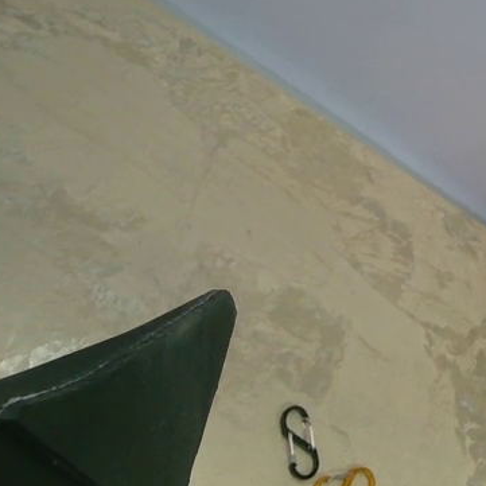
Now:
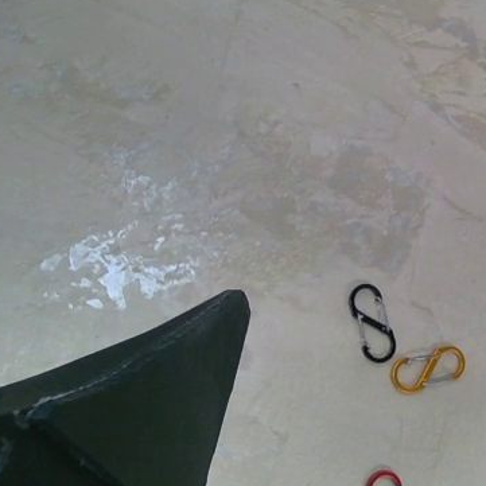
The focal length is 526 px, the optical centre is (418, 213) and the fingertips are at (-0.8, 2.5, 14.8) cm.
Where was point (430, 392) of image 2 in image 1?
out of view
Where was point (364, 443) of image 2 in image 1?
out of view
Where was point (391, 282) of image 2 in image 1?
[316, 406]
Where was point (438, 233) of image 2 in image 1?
[354, 367]
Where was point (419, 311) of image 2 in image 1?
[337, 434]
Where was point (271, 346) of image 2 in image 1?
[209, 460]
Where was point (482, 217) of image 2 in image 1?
[388, 357]
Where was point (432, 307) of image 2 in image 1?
[348, 431]
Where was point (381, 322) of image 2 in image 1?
[307, 441]
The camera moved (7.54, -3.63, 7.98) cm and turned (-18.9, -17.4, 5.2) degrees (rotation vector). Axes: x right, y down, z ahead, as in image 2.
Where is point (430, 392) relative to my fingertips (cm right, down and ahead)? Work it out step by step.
Same point in image 1: out of view, so can't triangulate
Estimated depth: about 34.1 cm
Right of the camera = (x - centre x) * depth / focal length = (430 - 418) * 34.1 / 526 = 0.8 cm
Down from the camera = (y - centre y) * depth / focal length = (392 - 213) * 34.1 / 526 = 11.6 cm
From the fingertips = (right, down, depth) - fingertips = (0.8, 11.6, 34.1) - (-0.8, 2.5, 14.8) = (1.6, 9.1, 19.3) cm
Would closing now pinch that exact spot? no
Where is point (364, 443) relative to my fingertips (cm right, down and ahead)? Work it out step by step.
Same point in image 1: out of view, so can't triangulate
Estimated depth: about 31.8 cm
Right of the camera = (x - centre x) * depth / focal length = (364 - 418) * 31.8 / 526 = -3.3 cm
Down from the camera = (y - centre y) * depth / focal length = (443 - 213) * 31.8 / 526 = 13.9 cm
From the fingertips = (right, down, depth) - fingertips = (-3.3, 13.9, 31.8) - (-0.8, 2.5, 14.8) = (-2.5, 11.4, 17.0) cm
Would closing now pinch that exact spot? no
